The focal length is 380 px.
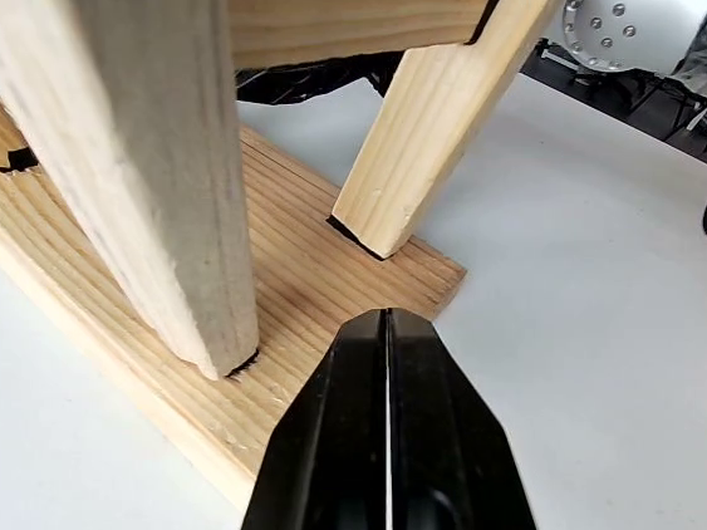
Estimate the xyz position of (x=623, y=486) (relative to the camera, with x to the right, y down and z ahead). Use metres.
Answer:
(0.110, 0.091, 0.143)

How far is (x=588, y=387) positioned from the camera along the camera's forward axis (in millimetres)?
177

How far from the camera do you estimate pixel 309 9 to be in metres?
0.079

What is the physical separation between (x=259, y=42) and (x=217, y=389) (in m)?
0.106

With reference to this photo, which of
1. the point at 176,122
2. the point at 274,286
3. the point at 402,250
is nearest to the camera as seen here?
the point at 176,122

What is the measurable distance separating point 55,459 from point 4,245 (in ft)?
0.286

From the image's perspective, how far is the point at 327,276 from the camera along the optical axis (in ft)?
0.584

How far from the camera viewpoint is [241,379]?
0.131m

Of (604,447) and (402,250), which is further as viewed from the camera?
(402,250)

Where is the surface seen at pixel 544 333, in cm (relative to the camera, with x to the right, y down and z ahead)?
(10.3, 3.7, 19.7)

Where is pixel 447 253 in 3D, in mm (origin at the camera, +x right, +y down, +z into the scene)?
(58, -7, 230)

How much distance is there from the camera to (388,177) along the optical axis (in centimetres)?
17.7

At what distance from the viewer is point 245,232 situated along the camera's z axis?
0.093 m

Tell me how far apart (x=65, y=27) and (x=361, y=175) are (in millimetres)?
144

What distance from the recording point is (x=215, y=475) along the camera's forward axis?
12.2cm

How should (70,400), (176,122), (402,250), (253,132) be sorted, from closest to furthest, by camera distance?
(176,122), (70,400), (402,250), (253,132)

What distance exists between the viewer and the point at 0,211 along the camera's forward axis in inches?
6.40

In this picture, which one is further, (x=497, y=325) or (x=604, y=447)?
(x=497, y=325)

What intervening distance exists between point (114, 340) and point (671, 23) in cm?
31.5

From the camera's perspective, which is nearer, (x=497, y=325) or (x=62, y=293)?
(x=62, y=293)

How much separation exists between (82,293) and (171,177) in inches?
4.28

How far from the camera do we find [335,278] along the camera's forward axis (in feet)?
0.588

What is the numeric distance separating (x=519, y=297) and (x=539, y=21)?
0.137 meters
